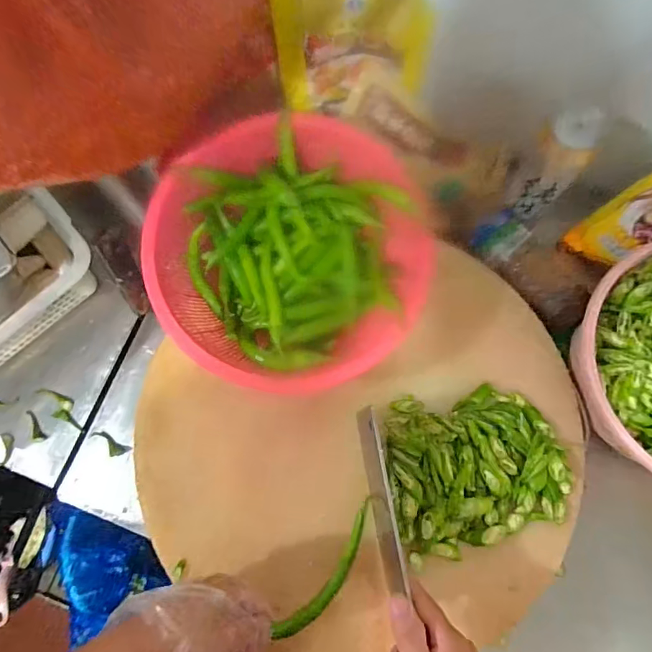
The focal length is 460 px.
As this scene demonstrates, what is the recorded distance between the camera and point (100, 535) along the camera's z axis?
92.9cm

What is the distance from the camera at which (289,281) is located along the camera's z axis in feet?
1.541

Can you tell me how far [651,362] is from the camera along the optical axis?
453 millimetres

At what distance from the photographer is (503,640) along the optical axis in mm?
473

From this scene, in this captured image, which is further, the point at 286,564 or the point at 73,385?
the point at 73,385

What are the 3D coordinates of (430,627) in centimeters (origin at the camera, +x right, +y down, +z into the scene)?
(8.0, 23.0, 35.1)

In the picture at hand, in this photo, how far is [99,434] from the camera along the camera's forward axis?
53.9 centimetres

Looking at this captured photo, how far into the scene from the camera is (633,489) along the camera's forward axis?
19.90 inches

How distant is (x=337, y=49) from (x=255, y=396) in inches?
15.78

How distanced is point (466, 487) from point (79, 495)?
16.95 inches

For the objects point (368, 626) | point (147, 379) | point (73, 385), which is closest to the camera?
point (368, 626)

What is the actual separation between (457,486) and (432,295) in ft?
0.647

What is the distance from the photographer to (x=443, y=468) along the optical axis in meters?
0.453

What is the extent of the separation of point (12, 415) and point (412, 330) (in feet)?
1.582

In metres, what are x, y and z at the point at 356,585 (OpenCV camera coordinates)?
(0.030, 0.257, 0.455)

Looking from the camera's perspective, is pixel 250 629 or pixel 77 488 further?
pixel 77 488

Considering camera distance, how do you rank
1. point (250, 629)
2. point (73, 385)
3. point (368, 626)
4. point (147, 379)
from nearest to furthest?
point (250, 629) → point (368, 626) → point (147, 379) → point (73, 385)

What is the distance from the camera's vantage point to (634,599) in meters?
0.481

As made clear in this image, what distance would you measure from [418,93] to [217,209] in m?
0.285

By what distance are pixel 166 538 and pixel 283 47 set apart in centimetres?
54.1

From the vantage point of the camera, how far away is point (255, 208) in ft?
1.563

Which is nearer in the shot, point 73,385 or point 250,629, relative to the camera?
point 250,629

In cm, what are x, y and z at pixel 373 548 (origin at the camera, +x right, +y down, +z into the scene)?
(4.8, 22.4, 46.3)
